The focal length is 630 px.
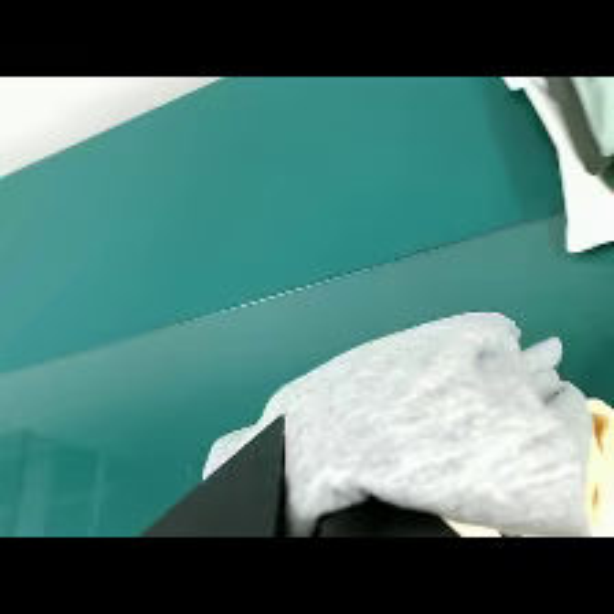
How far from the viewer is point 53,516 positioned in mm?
646

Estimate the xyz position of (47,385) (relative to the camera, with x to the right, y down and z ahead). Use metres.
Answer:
(-0.252, 0.051, 0.724)

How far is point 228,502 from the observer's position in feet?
0.378

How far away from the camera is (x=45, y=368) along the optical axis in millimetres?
736

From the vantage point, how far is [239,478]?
12.6cm

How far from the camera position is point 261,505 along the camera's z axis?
0.116m

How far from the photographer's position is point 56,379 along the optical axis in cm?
72.0

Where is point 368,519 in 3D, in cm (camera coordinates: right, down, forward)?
(1.8, 3.1, 10.8)

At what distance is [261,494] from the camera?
120 millimetres

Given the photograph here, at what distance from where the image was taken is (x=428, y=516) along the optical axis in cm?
10.8

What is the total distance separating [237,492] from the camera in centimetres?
12.0
